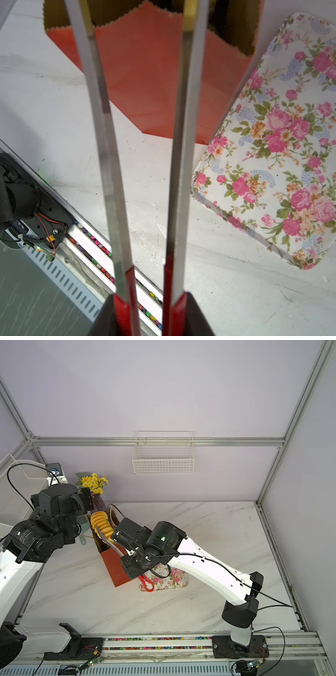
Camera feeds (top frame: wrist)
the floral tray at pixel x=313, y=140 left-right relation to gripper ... Right.
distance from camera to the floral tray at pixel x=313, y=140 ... 32.7 cm.
